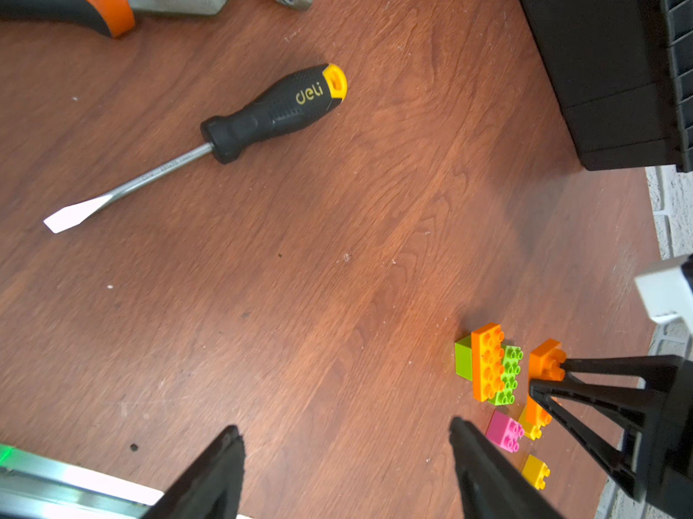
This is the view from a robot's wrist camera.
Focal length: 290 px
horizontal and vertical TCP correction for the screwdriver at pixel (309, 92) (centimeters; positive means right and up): [-2, 9]
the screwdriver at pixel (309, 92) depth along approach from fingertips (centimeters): 12
